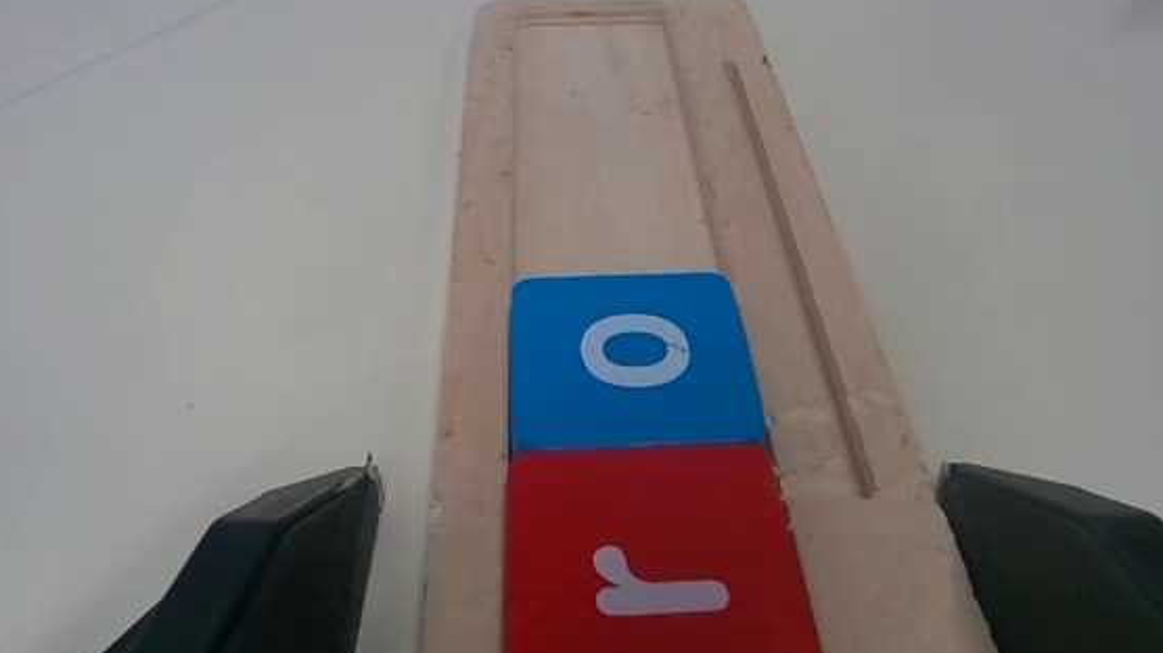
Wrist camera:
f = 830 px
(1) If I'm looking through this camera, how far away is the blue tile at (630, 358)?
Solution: Its depth is about 11.0 cm.
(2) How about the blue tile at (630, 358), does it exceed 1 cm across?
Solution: Yes.
